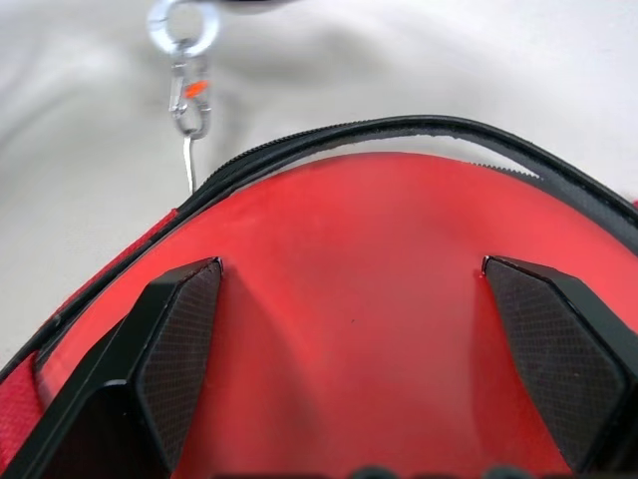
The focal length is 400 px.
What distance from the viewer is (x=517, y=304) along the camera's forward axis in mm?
85

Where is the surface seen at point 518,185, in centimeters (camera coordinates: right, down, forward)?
(5.8, -1.5, 11.1)

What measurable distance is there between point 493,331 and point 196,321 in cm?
6.9

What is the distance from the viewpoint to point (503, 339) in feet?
0.30

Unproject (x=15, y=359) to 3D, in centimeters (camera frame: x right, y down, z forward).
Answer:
(-7.3, 2.9, 9.5)

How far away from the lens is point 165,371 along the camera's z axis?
6.6 centimetres

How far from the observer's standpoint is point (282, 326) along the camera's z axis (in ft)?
0.31

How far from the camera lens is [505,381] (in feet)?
0.28

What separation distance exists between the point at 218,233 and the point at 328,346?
0.04 metres

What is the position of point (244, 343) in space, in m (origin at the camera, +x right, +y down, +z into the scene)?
(-0.016, 0.025, 0.092)

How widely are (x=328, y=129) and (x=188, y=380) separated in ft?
0.29

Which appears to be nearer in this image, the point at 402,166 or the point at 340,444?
the point at 340,444

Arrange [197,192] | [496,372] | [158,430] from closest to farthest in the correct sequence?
[158,430]
[496,372]
[197,192]

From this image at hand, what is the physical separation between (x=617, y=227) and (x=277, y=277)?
0.11m

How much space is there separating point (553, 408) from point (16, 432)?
10.8 centimetres

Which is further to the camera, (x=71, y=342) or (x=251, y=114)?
(x=251, y=114)

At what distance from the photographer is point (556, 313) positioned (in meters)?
0.07

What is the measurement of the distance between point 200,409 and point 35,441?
0.118 ft

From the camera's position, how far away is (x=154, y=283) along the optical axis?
79mm

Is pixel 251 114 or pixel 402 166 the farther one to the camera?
pixel 251 114

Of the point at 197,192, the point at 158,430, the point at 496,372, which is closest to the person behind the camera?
the point at 158,430

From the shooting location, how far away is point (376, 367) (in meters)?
0.09

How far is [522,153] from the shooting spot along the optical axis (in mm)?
132
